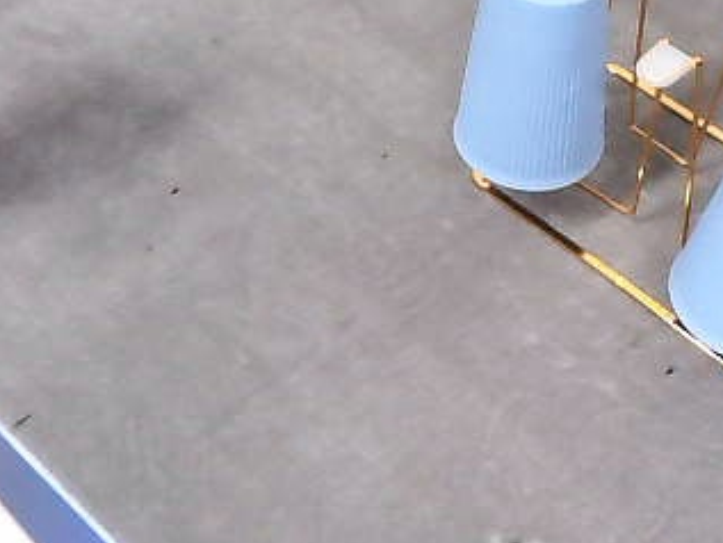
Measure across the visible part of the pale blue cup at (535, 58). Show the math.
Actual size ≈ 6.5 cm
Endpoints: (469, 56), (606, 62)
Size in the image = √((606 - 469)² + (62 - 56)²) = 137 px
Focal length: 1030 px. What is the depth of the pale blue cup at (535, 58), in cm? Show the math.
Distance from the camera = focal length · actual size / size in the image = 1030 · 6.5 / 137 = 48.9 cm
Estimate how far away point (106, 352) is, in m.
0.53
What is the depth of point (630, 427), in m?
0.52
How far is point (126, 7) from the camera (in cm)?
65.4
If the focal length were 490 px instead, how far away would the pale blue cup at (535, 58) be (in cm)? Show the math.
Distance from the camera = focal length · actual size / size in the image = 490 · 6.5 / 137 = 23.2 cm
